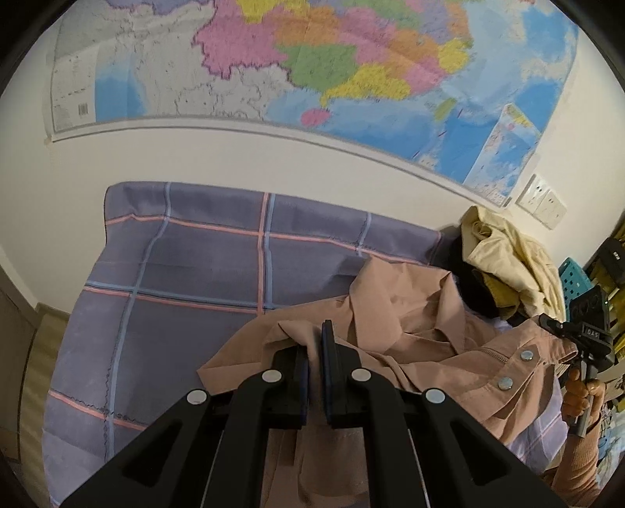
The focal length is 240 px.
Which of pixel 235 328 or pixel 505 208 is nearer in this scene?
pixel 235 328

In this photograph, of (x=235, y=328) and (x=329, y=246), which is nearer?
(x=235, y=328)

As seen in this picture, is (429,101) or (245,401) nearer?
(245,401)

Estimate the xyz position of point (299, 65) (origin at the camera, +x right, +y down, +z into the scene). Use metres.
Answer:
(-0.015, -0.246, 0.222)

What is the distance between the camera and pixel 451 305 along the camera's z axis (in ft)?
1.035

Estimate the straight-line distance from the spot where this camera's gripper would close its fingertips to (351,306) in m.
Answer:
0.142

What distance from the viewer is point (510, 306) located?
306 millimetres

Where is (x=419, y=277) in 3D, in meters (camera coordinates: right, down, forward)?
(0.161, 0.019, 0.335)

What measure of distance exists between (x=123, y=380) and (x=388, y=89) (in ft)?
1.488

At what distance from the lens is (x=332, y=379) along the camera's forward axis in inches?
3.10

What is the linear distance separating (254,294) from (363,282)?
13.2 centimetres

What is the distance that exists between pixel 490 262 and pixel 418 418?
370 mm

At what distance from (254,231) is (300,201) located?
0.284 ft

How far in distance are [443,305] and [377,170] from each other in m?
0.225

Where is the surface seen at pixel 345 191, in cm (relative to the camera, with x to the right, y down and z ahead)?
(5.3, -11.6, 36.7)

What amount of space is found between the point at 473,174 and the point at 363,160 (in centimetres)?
20.6

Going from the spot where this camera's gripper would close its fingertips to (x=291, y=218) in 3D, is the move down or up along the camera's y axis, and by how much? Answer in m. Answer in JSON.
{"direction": "up", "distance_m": 0.107}

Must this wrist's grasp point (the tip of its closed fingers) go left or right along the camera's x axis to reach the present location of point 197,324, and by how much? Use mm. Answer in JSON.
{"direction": "left", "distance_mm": 124}

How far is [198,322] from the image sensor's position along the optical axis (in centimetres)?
23.7

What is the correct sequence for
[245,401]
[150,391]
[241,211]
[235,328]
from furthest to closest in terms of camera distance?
[241,211] → [235,328] → [150,391] → [245,401]

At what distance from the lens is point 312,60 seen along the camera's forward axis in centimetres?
21.6

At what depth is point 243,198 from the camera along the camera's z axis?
350 mm

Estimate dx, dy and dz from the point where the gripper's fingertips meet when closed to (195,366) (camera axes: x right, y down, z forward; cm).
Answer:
(-11.5, 6.6, 7.3)

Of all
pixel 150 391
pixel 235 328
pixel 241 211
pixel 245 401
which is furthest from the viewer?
pixel 241 211

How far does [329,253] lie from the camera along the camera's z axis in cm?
36.4

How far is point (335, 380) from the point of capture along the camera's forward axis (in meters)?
0.079

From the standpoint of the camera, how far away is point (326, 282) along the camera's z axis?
1.061ft
